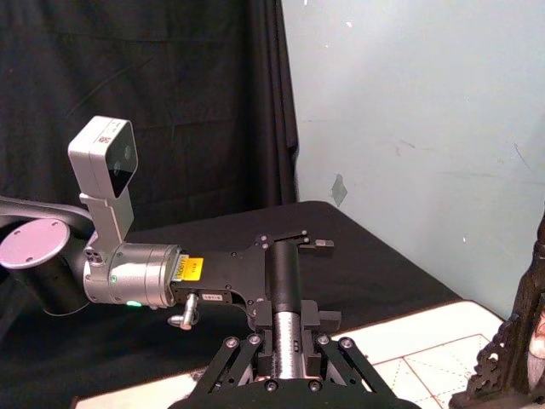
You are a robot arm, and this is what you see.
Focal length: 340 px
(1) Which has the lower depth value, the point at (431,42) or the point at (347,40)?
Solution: the point at (431,42)
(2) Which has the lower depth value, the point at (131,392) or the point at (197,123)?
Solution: the point at (131,392)
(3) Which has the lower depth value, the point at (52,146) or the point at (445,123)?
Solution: the point at (445,123)
